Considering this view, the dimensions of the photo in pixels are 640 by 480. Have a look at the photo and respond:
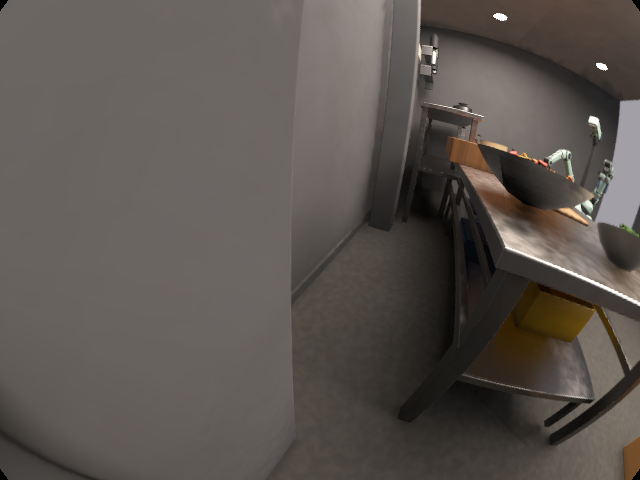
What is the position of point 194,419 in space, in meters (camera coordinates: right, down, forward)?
(-0.130, 0.187, 0.172)

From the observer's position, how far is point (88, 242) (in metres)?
0.075

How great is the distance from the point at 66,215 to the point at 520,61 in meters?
5.194

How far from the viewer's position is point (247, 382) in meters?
0.258

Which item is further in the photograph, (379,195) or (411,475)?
(379,195)

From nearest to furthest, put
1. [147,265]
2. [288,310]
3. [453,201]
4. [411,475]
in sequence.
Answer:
1. [147,265]
2. [288,310]
3. [411,475]
4. [453,201]

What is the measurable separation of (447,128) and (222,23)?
4.508 metres

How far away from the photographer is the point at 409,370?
1.012 metres

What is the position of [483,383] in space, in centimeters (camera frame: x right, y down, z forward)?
(57.2, 50.2, 58.3)

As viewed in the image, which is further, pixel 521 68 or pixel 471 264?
pixel 521 68

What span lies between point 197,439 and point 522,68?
5.278 meters

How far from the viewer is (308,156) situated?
3.622 ft

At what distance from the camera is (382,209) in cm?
227.5

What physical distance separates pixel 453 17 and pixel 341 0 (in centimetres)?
320.6

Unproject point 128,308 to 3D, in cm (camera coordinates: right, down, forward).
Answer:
(-11.2, 4.0, 10.3)

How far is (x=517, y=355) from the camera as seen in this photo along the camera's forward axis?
25.32 inches

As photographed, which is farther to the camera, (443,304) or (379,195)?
(379,195)

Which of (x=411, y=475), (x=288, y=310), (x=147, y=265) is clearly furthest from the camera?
(x=411, y=475)

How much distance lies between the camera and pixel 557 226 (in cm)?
51.4

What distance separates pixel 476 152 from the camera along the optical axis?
4.160 feet

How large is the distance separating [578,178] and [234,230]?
5.502m

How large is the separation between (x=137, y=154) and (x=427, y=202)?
12.293 feet

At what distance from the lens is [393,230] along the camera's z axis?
2391mm
